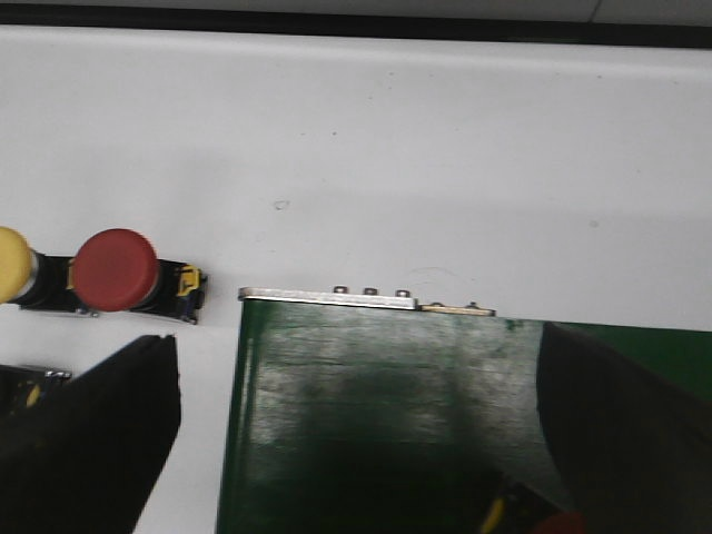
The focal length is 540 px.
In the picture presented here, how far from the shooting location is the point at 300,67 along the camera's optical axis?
0.35 meters

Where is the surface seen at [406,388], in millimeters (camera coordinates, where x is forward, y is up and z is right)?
(229, -61, 21)

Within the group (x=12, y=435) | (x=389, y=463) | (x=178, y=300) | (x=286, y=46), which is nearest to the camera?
(x=12, y=435)

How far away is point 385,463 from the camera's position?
0.22 m

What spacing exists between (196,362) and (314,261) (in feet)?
0.28

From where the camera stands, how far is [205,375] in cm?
30.2

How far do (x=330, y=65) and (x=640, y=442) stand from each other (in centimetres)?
31.4

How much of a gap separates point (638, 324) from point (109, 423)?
0.28m

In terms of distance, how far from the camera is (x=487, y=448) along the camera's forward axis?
22.1 cm

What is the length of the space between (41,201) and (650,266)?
359mm

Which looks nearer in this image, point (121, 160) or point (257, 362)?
point (257, 362)

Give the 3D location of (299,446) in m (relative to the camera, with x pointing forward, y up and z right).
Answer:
(0.225, -0.084, -0.023)

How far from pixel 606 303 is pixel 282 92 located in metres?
0.23

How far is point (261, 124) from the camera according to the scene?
34.4cm

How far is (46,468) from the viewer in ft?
0.22

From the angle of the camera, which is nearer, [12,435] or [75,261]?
[12,435]

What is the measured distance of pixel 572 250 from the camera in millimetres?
309

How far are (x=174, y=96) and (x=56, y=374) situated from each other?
0.590 feet

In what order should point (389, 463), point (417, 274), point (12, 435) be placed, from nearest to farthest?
1. point (12, 435)
2. point (389, 463)
3. point (417, 274)

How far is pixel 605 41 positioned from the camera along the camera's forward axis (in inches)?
13.51

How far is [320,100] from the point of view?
346 millimetres

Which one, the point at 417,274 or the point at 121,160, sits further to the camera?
the point at 121,160

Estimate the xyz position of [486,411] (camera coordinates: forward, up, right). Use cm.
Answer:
(22.4, -6.9, 5.3)
